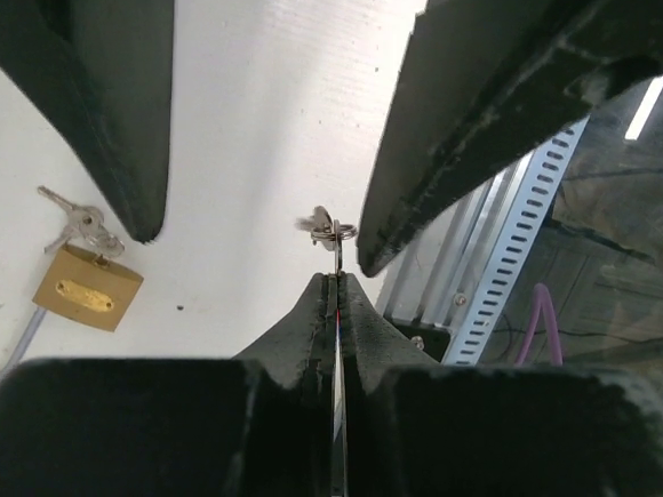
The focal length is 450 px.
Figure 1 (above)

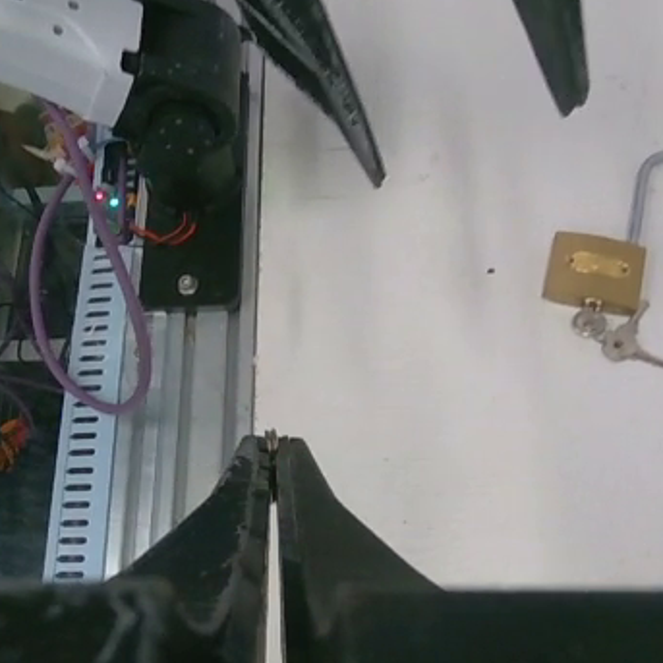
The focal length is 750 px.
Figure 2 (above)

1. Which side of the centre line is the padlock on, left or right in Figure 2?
Right
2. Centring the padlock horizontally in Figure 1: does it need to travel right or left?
Right
